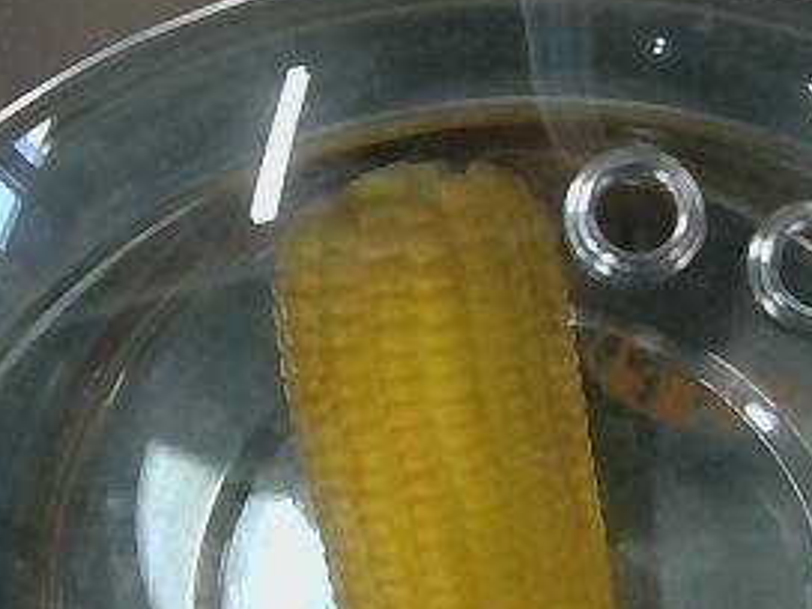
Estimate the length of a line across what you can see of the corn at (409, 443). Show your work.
Actual size: about 4.8 cm
Edges: (304, 460), (584, 416)
Apparent size = sqrt((584 - 304)^2 + (460 - 416)^2) = 283 px
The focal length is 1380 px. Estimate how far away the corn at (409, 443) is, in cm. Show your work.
Distance from the camera = focal length * actual size / apparent size = 1380 * 4.8 / 283 = 23.4 cm
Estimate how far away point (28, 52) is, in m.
0.312
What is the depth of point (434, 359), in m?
0.221
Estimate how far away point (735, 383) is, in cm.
26.6
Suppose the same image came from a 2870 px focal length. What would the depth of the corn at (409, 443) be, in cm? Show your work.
Distance from the camera = focal length * actual size / apparent size = 2870 * 4.8 / 283 = 48.7 cm
